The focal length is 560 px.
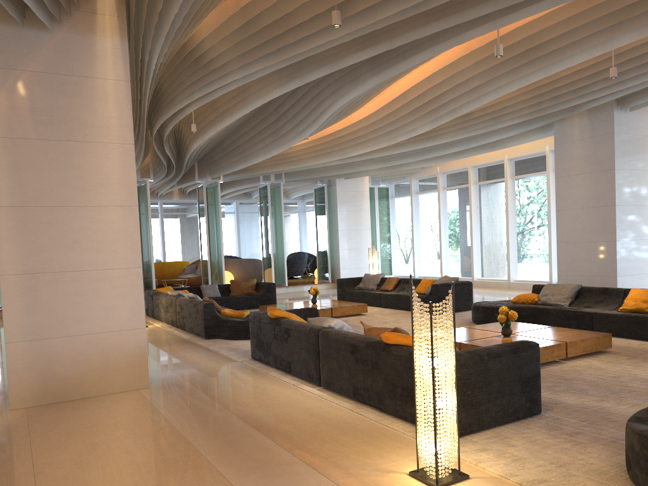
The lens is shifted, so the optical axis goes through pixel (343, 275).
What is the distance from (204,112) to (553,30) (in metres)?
5.89

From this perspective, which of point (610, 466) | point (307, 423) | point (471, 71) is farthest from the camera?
point (471, 71)

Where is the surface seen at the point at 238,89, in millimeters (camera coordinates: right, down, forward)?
(-1570, -2791, 8428)

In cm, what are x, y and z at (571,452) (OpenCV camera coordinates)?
(144, 112, 354)

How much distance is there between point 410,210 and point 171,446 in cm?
1579

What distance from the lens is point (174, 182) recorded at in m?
17.1

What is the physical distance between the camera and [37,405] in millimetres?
5296

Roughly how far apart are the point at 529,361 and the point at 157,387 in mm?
3732

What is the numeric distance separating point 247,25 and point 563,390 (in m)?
4.99

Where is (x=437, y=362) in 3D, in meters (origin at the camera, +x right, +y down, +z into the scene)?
(0.53, 0.49, 3.15)

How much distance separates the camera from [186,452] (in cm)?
388

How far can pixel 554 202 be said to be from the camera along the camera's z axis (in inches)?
549

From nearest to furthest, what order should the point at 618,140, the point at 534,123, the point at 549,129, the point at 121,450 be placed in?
the point at 121,450 → the point at 618,140 → the point at 534,123 → the point at 549,129

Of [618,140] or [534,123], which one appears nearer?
[618,140]

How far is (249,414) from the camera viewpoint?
4728mm

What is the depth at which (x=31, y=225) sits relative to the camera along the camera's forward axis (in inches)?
206

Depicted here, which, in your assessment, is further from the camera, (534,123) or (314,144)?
(314,144)

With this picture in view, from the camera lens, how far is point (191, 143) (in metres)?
11.5

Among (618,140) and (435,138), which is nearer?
(618,140)

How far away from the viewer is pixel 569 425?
4.05 meters

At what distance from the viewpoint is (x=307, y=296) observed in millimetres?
15793

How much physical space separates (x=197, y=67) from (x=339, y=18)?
8.63ft

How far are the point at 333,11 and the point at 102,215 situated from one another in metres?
3.00
